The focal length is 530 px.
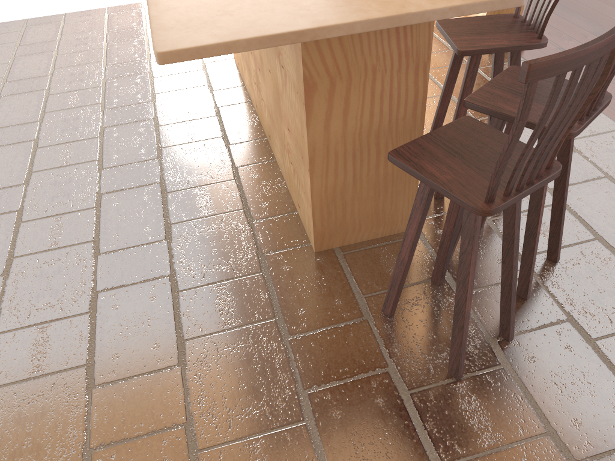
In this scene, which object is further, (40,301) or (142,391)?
(40,301)

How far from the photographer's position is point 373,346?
224cm

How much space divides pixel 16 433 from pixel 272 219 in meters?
1.52

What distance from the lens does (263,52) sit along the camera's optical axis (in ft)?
9.45

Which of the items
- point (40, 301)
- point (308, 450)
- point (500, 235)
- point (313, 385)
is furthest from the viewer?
point (500, 235)

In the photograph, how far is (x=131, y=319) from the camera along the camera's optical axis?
2422mm

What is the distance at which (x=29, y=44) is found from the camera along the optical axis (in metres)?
5.05

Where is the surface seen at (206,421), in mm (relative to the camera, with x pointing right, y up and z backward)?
(-382, -724, -2023)

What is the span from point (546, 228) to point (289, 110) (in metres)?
1.43

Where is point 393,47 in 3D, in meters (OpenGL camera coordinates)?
(0.34, 0.72, -2.09)

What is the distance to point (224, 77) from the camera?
4.27m

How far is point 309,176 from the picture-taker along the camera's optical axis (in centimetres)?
239

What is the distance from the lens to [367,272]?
2.56 m

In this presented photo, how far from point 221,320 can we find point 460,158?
1.27 m

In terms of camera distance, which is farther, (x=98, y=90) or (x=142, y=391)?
(x=98, y=90)

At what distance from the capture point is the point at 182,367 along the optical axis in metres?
2.21

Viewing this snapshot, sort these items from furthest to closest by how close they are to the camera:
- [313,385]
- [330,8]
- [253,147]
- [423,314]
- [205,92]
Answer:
[205,92]
[253,147]
[423,314]
[313,385]
[330,8]

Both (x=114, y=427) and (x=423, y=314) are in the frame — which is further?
(x=423, y=314)

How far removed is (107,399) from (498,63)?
2423mm

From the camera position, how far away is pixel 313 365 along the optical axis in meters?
2.18

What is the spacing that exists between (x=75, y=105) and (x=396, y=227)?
2739mm

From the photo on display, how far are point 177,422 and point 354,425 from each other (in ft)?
2.19

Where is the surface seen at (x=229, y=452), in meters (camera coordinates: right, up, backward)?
(-0.28, -0.80, -1.92)
